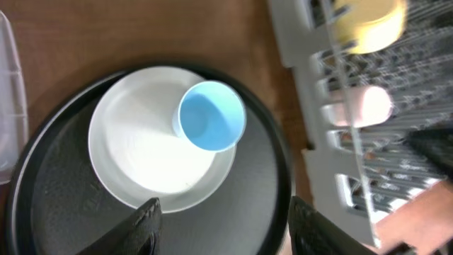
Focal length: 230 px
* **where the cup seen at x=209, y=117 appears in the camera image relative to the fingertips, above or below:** Above.
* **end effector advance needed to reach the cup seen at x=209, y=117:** 23 cm.
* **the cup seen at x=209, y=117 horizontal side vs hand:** Left.
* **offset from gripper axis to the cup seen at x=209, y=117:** Left by 2 cm / down by 6 cm.
